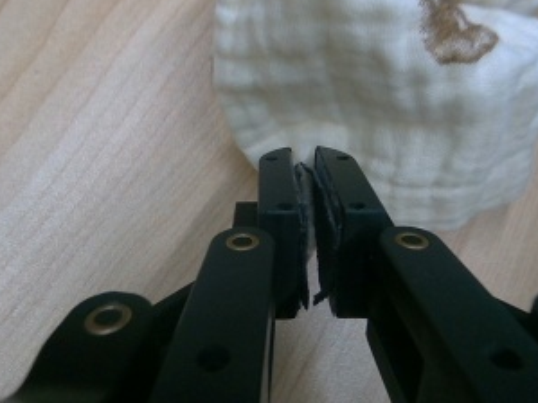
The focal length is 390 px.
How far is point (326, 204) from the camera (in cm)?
8.9
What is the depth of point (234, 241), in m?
0.075
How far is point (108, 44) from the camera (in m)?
0.123
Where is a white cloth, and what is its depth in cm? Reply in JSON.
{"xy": [376, 72], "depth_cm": 9.0}
